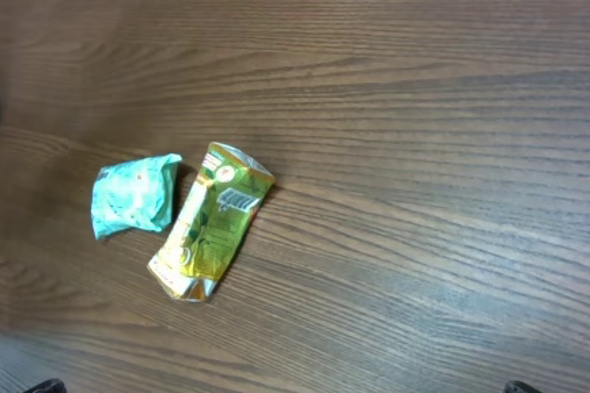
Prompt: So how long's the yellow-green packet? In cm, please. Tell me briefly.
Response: I'd guess 13.4cm.

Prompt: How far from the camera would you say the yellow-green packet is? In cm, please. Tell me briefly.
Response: 36.9cm, roughly.

